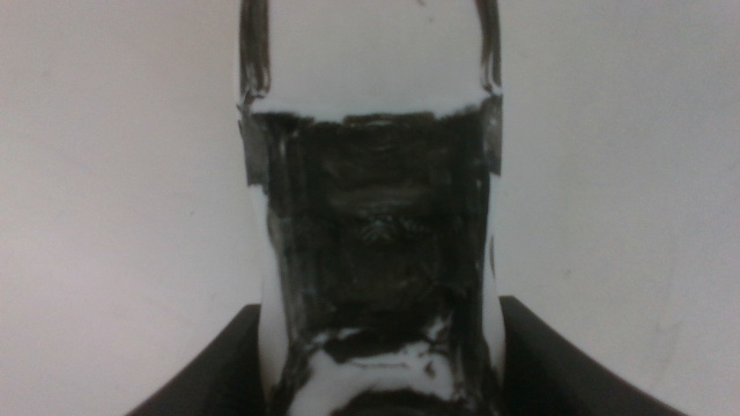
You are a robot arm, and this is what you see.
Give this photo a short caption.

A glossy black-and-white object against a plain pale surface.

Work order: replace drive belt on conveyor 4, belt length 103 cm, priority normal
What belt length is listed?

103 cm

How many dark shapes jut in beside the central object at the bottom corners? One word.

Two

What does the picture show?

A blurry close view shows a shiny dark and whitish object in the middle of a pale grey background, with dark shapes on either side at the bottom.

Hey, which is nearer the camera, the spot at (399, 372) or the spot at (78, 161)? Answer in JSON.

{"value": "spot at (399, 372)"}

